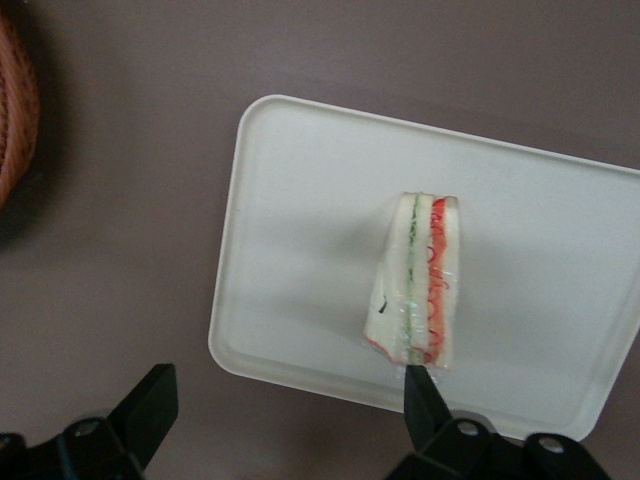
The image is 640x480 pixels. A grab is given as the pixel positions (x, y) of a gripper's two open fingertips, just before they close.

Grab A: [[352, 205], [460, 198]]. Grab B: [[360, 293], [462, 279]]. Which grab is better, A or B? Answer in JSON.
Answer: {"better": "B", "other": "slips"}

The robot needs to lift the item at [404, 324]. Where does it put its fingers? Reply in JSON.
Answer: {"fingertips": [[361, 277], [465, 281]]}

